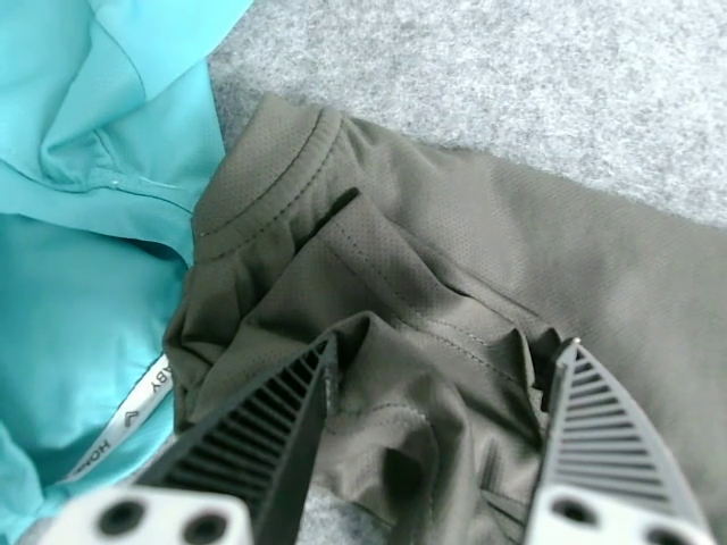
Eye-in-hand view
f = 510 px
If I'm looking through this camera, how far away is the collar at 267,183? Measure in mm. 144
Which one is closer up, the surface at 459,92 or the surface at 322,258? surface at 322,258
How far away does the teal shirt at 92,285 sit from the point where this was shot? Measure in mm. 158
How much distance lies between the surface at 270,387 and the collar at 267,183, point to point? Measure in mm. 62
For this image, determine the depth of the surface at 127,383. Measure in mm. 163
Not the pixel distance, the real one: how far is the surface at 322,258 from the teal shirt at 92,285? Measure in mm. 72
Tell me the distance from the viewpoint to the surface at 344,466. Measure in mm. 151
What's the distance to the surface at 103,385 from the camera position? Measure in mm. 161
